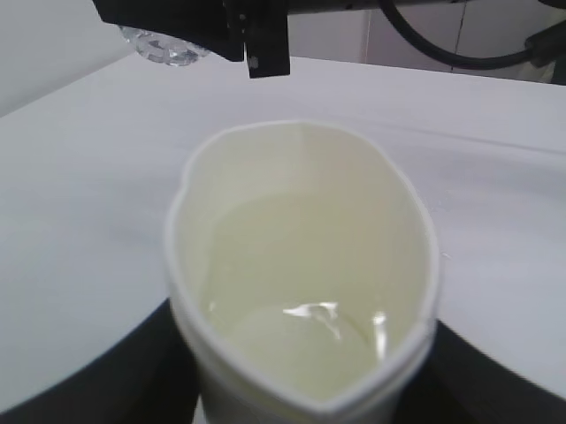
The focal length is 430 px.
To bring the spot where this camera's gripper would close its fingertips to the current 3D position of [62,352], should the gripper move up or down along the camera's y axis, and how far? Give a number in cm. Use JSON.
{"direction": "down", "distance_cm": 4.9}

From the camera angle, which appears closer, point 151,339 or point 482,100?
point 151,339

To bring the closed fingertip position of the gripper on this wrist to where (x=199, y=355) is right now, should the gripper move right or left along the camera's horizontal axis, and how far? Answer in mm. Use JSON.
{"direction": "left", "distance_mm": 23}

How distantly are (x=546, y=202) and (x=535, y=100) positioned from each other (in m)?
0.207

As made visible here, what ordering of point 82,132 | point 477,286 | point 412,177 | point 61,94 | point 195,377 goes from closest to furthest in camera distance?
point 195,377, point 477,286, point 412,177, point 82,132, point 61,94

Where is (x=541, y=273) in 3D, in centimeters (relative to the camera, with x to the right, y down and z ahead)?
(16.1, 4.7, 27.4)

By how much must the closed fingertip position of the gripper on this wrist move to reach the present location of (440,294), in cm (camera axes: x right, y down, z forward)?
(8.9, 2.5, 13.3)

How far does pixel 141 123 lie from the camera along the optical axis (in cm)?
45.3

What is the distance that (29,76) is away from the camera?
49.7cm

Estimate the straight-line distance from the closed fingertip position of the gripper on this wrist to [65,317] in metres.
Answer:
0.180

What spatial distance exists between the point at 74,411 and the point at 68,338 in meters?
0.196

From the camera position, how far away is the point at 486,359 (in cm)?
7.9

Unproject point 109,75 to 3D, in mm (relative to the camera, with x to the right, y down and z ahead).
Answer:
(-226, -159, 569)

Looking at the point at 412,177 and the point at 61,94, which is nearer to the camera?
the point at 412,177

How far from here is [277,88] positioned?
0.527m

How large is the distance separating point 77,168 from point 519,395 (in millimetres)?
382

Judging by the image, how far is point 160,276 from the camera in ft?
0.895

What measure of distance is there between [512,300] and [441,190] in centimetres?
11.4

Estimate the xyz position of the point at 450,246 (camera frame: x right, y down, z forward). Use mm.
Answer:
(113, 33, 295)

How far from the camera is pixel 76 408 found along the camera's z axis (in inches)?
2.54

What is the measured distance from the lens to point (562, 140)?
412mm

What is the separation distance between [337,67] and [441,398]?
557 mm

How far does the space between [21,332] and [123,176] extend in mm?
160

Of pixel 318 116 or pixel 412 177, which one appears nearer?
pixel 412 177

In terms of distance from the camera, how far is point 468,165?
0.379 meters

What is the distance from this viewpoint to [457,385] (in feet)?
0.231

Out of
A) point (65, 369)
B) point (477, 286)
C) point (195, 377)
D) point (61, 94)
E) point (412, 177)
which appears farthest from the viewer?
point (61, 94)
